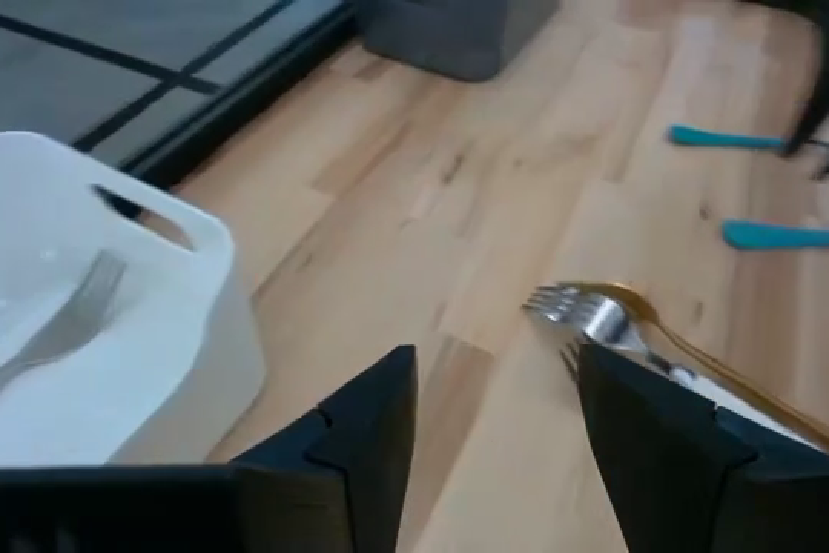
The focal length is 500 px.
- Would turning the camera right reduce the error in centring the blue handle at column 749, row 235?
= yes
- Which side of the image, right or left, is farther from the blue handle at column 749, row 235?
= left
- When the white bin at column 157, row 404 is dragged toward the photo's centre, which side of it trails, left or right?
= left
